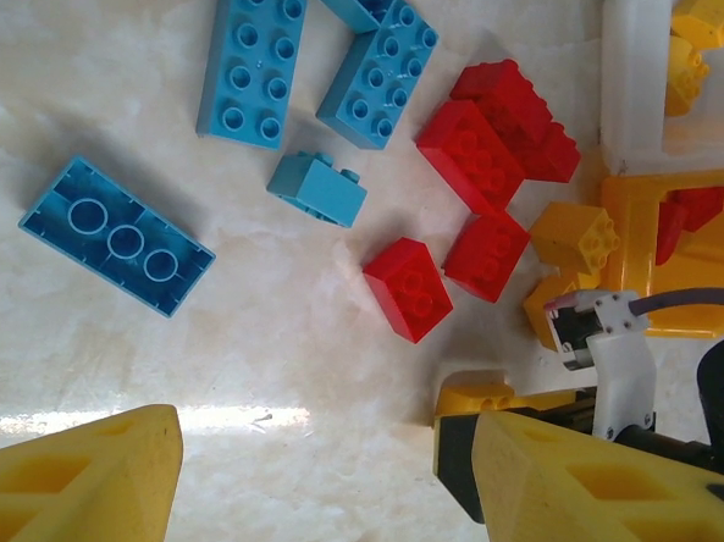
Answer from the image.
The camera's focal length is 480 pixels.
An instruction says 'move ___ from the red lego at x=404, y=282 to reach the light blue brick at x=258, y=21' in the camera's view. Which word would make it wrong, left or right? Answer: Right
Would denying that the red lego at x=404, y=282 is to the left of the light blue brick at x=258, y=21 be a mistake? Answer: No
